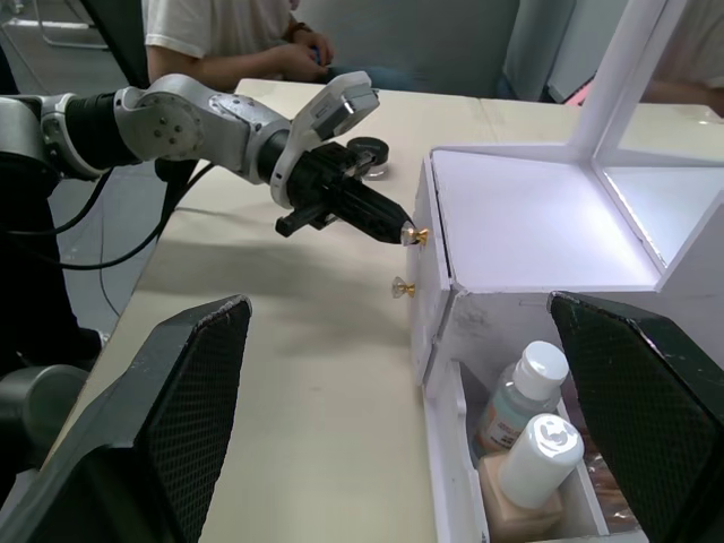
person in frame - true
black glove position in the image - no black glove visible
